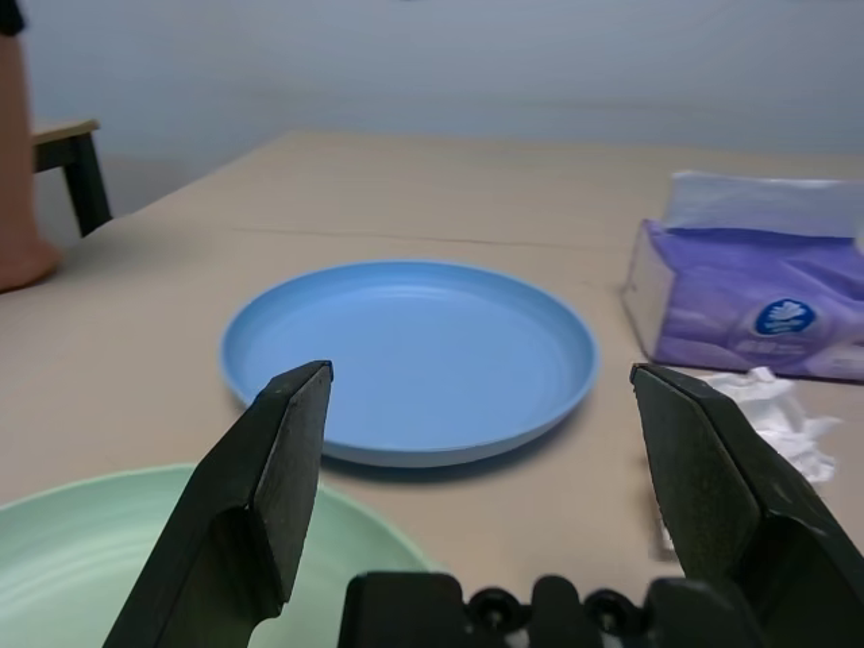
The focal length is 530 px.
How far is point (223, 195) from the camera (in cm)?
62.1
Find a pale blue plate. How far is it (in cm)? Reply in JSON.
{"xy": [461, 361], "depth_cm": 29.0}
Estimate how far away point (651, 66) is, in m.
1.077
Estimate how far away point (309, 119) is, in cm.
132.7
